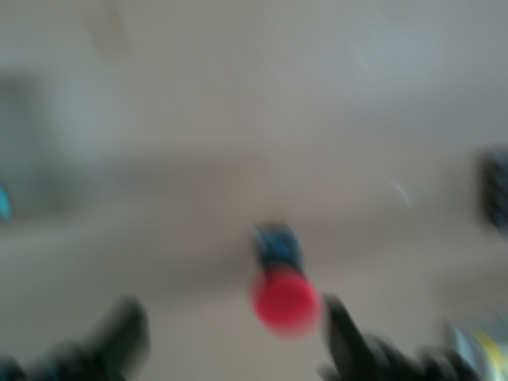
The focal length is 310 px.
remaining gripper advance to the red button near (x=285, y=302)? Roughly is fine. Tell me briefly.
Still 2 centimeters.
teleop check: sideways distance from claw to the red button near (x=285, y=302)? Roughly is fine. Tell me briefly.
Estimate: 3 centimeters right.
